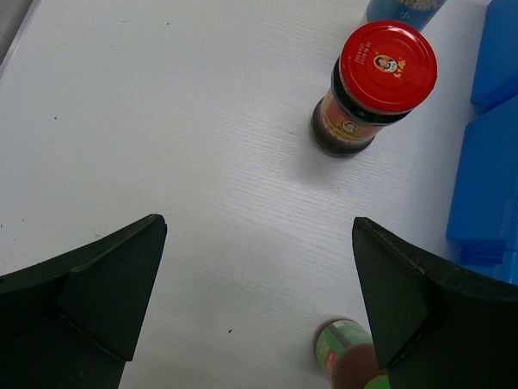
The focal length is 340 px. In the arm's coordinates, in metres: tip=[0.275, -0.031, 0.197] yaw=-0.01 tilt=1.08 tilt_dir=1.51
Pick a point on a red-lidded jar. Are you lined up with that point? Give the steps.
Red-lidded jar: at (385, 72)
Where the gripper would land, going straight down: (247, 239)
Gap right in the picture ≈ 0.086 m
Gap up in the picture ≈ 0.104 m
Picture right, in the arm's axes = (cos(yaw), sin(yaw)) = (cos(-0.01), sin(-0.01)) = (1.000, -0.010)
Picture up, in the arm's axes = (-sin(yaw), cos(yaw)) = (0.010, 1.000)
Move = gap right × picture right + gap up × picture up = 0.086 × (1.000, -0.010) + 0.104 × (0.010, 1.000) = (0.087, 0.103) m
Goal = tip + move = (0.275, -0.031) + (0.087, 0.103) = (0.362, 0.072) m
Distance to move = √(0.087² + 0.103²) = 0.135 m
Lined up (within 0.02 m)? 0.135 ≥ 0.02, so no
